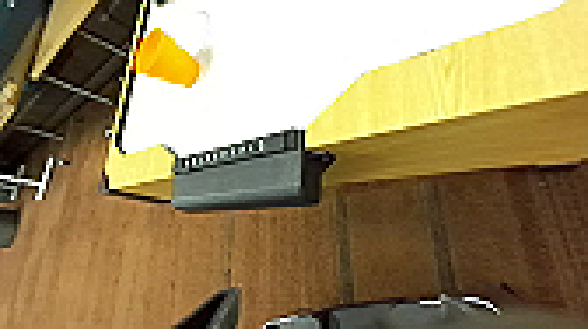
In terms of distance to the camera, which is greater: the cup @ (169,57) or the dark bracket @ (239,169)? The cup is more distant.
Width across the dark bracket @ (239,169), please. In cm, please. Around 7.1 centimetres, I'd say.
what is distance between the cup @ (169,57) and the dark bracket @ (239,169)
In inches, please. About 9.1 inches.
